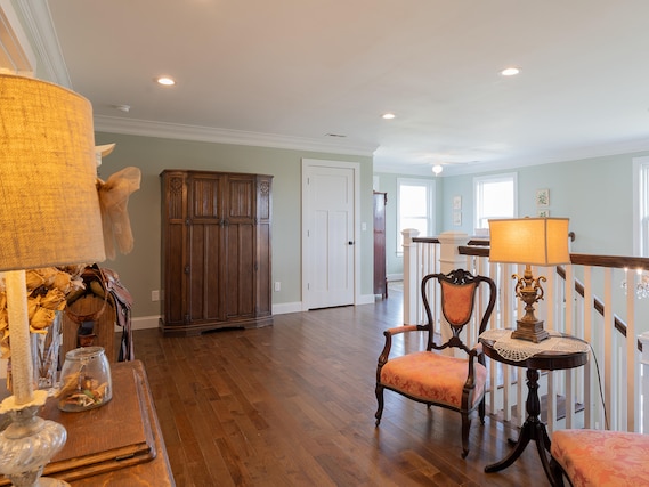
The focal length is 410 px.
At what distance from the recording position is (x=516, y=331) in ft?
7.14

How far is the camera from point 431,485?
2.00 m

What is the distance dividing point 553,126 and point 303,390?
4.54 m

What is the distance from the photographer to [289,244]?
6000mm

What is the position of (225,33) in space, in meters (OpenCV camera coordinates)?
(-0.66, -1.40, 2.78)

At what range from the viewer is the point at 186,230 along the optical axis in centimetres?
484

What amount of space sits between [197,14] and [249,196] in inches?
108

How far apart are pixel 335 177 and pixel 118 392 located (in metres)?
5.42

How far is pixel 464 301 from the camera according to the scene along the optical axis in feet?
8.84

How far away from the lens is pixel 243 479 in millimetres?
2091

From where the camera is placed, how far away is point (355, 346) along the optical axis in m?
4.36

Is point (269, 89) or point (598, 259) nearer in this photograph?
point (598, 259)

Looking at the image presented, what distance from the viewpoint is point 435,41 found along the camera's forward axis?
2840mm

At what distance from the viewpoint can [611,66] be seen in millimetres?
3225

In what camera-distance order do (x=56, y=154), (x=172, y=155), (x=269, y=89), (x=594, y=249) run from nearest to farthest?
(x=56, y=154) → (x=269, y=89) → (x=172, y=155) → (x=594, y=249)

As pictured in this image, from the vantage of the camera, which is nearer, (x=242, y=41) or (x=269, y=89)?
(x=242, y=41)

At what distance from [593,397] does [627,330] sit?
1.45m

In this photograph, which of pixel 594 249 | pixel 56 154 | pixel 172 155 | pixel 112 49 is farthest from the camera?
pixel 594 249

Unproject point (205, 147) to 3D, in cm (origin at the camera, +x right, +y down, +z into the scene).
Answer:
(-155, -126, 548)

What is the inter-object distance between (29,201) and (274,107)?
415 cm

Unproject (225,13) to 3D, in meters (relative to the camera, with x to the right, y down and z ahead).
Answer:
(-0.60, -1.39, 2.51)

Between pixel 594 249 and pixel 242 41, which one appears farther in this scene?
pixel 594 249

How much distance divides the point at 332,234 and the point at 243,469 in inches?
173
